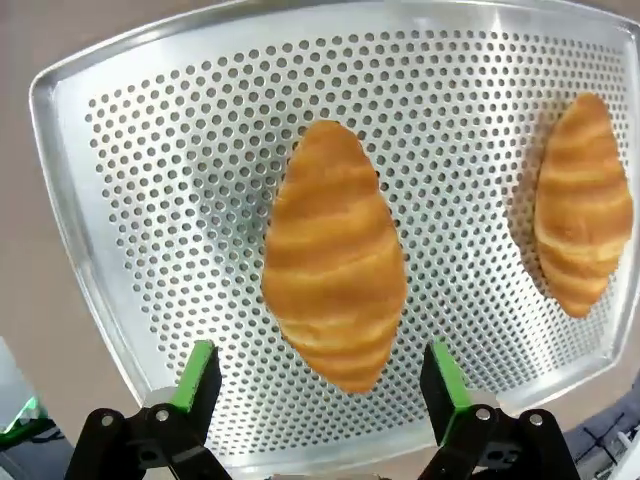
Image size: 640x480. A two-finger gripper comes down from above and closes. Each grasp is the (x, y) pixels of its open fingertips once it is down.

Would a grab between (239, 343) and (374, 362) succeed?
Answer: No

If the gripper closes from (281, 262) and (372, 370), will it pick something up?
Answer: No

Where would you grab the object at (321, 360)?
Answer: [[241, 268], [416, 273]]

